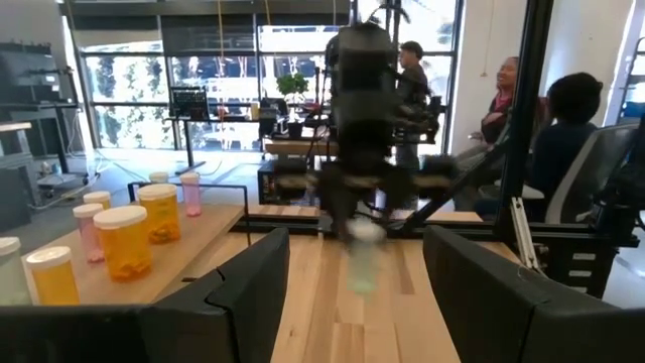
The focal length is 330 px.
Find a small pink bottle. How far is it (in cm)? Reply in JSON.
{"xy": [188, 177], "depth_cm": 47.7}
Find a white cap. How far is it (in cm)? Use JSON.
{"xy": [119, 217], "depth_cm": 31.3}
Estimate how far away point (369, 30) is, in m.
0.334
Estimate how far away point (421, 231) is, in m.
0.756
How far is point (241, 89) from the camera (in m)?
4.237
